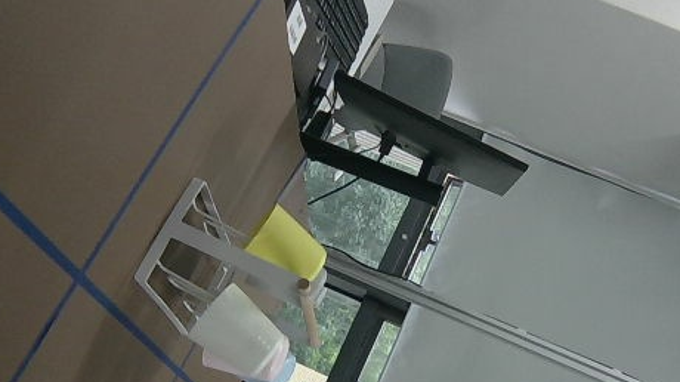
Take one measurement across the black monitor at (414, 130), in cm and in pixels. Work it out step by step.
Real size ≈ 31.3 cm
Opposite edges: (339, 93), (515, 181)
Apparent size = √((515 − 339)² + (181 − 93)²) = 197 px
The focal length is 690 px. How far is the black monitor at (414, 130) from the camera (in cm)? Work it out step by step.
Distance from the camera = focal length × real size ÷ apparent size = 690 × 31.3 ÷ 197 = 109.6 cm
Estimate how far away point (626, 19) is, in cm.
222.7
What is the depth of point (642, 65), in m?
2.37
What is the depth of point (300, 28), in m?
1.00
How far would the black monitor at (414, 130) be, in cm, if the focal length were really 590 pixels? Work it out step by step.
Distance from the camera = focal length × real size ÷ apparent size = 590 × 31.3 ÷ 197 = 93.7 cm
